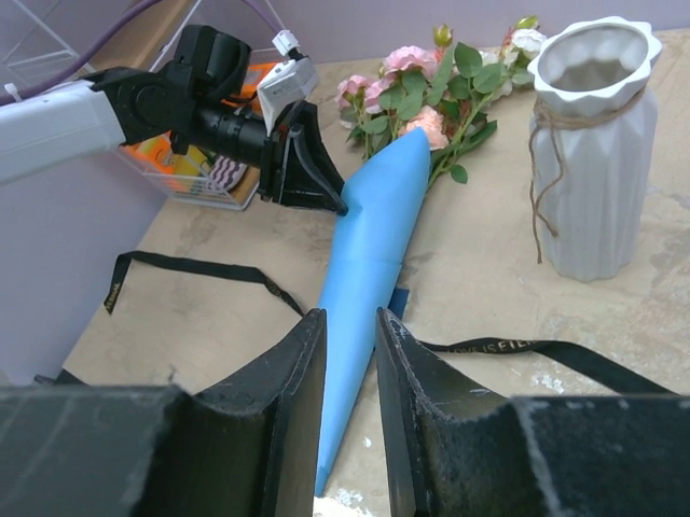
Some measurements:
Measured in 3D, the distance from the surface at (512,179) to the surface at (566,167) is 23 cm.
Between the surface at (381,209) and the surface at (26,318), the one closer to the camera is the surface at (381,209).
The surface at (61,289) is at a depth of 72 cm.
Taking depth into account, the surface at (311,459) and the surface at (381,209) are 39 cm apart.
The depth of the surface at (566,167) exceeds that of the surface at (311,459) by 18 cm.
